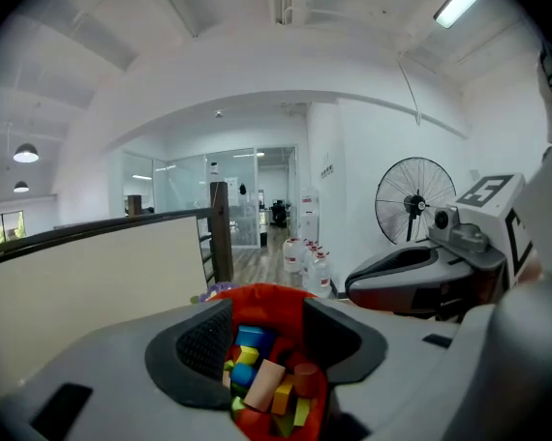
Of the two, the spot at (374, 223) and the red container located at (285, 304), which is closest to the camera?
red container located at (285, 304)
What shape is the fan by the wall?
The fan is round.
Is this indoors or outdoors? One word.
Indoors
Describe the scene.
A gripper's grey jaws with dark pads are in front of a red-orange container full of colorful blocks. Behind it is a white-walled indoor space with a large fan, several clear water jugs and glass partitions. A second gripper-like device with a black-and-white marker is on the right.
